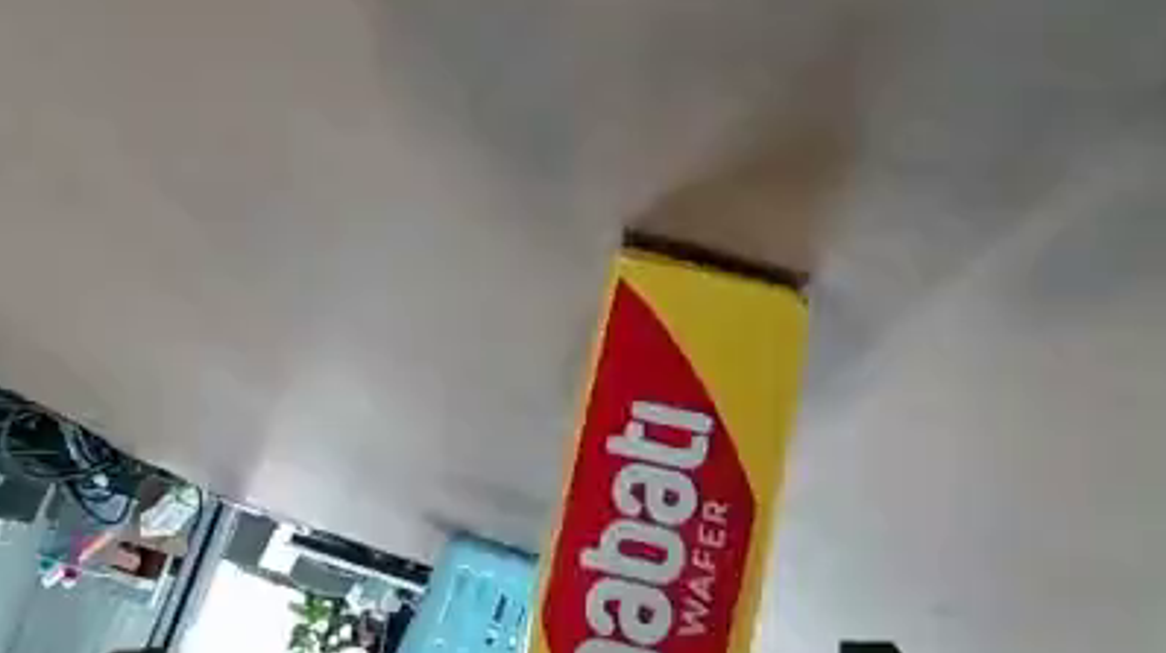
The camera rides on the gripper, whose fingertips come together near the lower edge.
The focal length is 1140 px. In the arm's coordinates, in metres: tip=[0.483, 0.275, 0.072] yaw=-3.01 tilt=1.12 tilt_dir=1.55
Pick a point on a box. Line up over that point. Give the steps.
Box: pixel (663, 543)
Where the gripper would land: (663, 185)
Error right in the image ≈ 0.015 m
Error up in the image ≈ -0.021 m
Image right, in the arm's axes = (cos(yaw), sin(yaw)) = (cos(-3.01), sin(-3.01)) = (-0.991, -0.131)
Image up, in the arm's axes = (-sin(yaw), cos(yaw)) = (0.131, -0.991)
Move = error right · image right + error up · image up = 0.015 · (-0.991, -0.131) + (-0.021) · (0.131, -0.991) = (-0.018, 0.019) m
Target = tip + move = (0.483, 0.275) + (-0.018, 0.019) = (0.465, 0.294) m
Distance to move = √((-0.018)² + 0.019²) = 0.026 m
Lined up to begin with (within 0.02 m)? 0.026 ≥ 0.02, so no
